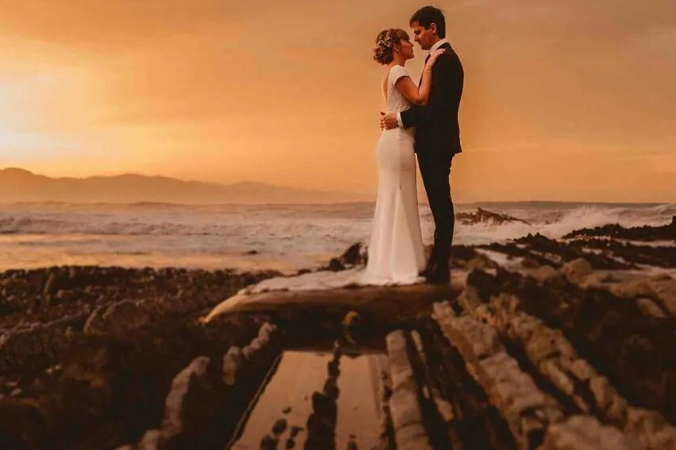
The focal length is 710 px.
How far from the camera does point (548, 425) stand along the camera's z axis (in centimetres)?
213

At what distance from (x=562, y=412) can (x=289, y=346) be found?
3110 millimetres

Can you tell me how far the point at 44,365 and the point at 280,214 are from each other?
39.0 m

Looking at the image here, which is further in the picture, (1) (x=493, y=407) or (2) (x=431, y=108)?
(2) (x=431, y=108)

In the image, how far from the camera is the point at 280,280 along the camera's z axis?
6293 millimetres

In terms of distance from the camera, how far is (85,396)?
3013 mm

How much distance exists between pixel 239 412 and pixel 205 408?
0.24 m

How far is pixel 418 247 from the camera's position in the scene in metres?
6.22

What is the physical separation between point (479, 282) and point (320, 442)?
264 cm

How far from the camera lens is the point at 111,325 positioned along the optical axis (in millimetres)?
5971

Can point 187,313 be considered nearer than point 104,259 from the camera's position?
Yes

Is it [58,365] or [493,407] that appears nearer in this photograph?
[493,407]

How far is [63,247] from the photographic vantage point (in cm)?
2164

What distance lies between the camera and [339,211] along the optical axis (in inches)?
1869

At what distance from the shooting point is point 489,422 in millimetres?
2644

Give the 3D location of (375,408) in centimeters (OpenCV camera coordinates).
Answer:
(18, 85, 333)

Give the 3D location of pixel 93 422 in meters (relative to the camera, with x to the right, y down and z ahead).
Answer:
(-0.92, 0.75, 2.90)

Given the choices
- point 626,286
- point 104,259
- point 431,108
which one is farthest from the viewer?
point 104,259

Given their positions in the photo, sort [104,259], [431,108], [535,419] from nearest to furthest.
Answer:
[535,419]
[431,108]
[104,259]

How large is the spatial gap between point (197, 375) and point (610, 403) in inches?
77.6

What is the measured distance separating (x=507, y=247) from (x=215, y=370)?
7.54 m

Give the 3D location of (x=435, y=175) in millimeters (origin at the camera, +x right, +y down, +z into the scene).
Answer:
(816, -408, 5860)

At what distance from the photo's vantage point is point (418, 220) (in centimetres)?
625
